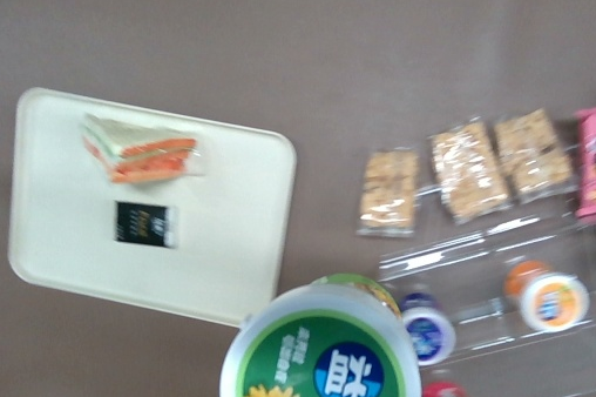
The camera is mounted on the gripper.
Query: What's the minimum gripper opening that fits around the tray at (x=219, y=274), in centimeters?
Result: 26.6 cm.
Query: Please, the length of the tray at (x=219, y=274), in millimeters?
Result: 388 mm.
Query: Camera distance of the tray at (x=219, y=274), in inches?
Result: 24.3 in.
